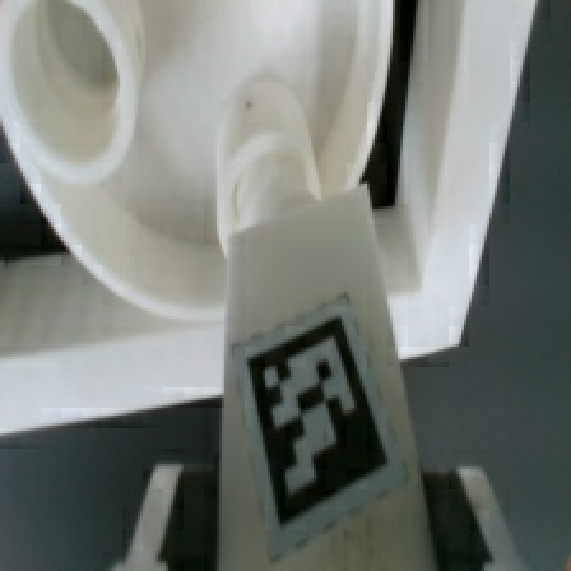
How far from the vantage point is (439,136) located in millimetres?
130

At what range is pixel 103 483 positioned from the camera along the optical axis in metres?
0.21

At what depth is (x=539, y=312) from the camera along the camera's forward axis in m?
0.20

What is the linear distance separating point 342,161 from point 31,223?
0.11 metres

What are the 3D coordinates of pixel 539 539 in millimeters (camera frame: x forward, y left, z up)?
(294, -182, -106)

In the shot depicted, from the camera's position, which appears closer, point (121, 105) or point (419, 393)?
point (121, 105)

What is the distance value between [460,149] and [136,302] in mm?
106

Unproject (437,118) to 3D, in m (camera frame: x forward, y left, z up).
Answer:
(0.130, -0.048, 0.030)

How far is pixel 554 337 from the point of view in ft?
0.69

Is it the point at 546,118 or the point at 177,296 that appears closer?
the point at 177,296

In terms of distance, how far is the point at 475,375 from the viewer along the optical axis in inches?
8.45

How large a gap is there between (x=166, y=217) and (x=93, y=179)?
0.03 meters

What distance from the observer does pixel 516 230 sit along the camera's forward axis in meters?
0.18

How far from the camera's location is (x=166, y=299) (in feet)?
0.44

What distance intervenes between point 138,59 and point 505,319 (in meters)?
0.18

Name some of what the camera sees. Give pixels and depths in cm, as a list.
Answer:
- open socket [98,65]: 12.5 cm

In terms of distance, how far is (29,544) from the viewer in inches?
8.51

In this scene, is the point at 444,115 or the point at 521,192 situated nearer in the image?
the point at 444,115
